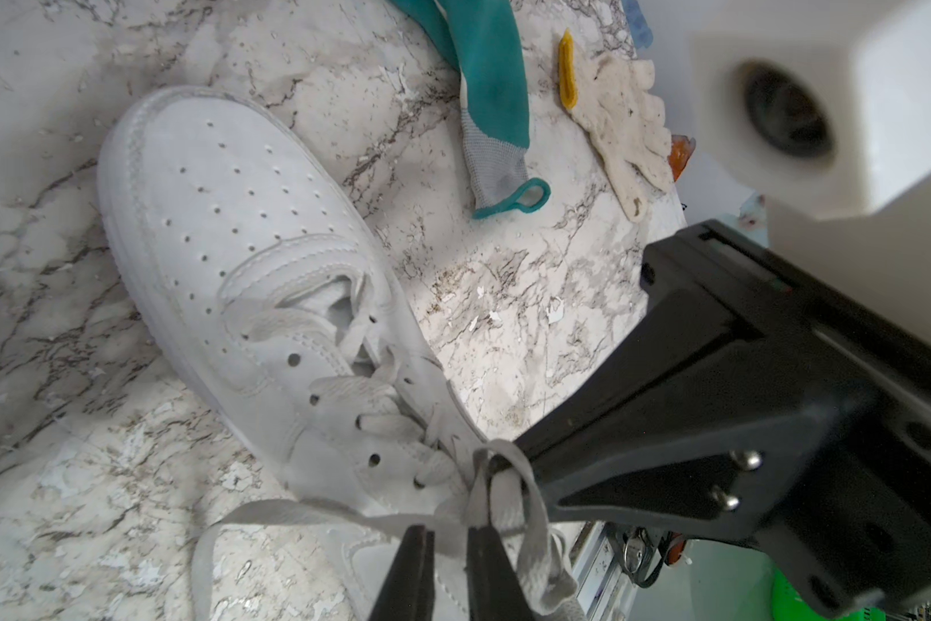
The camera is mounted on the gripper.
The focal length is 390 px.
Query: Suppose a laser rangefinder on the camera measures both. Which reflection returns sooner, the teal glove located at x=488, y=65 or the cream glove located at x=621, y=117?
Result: the teal glove
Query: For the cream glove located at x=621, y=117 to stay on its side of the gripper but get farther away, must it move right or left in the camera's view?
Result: right
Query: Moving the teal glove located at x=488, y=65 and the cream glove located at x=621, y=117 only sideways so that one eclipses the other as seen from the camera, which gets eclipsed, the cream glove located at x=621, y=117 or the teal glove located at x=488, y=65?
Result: the cream glove
